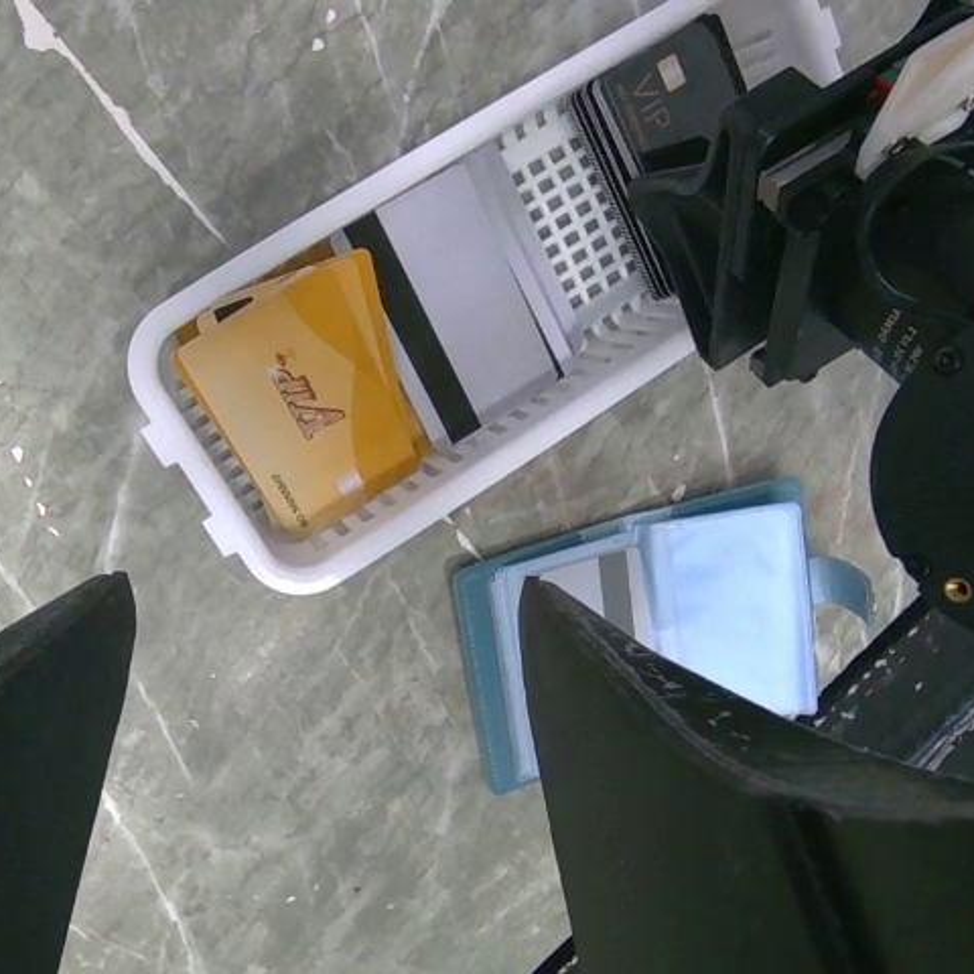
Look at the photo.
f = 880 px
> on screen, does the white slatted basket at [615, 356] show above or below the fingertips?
above
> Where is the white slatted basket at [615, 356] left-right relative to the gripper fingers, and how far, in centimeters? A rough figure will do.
right 10 centimeters
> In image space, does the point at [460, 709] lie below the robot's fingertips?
yes
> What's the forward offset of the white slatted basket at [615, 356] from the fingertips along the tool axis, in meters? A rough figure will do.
roughly 0.16 meters
